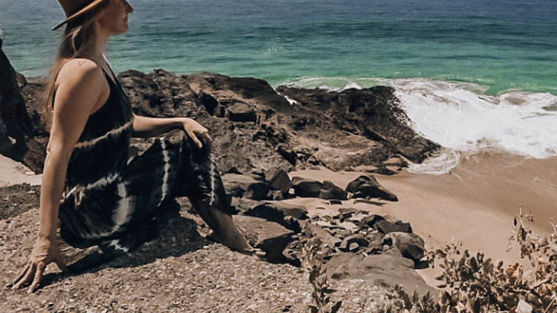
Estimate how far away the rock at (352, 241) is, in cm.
538.9
